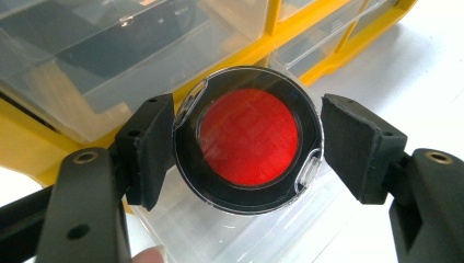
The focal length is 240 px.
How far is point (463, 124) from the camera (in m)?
0.26
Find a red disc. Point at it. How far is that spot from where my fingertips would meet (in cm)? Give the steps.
Where the fingertips would meet: pixel (242, 121), depth ≈ 10.8 cm
Red disc: pixel (248, 132), depth ≈ 8.8 cm
Forward = object depth − fingertip depth = 8.8 − 10.8 = -2.0 cm
Right of the fingertips ≈ 0.2 cm
Down from the fingertips ≈ 0.5 cm
Distance = √(forward² + right² + down²) = √((-2.0)² + 0.2² + 0.5²) = 2.1 cm
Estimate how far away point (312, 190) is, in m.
0.22
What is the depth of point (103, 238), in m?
0.04
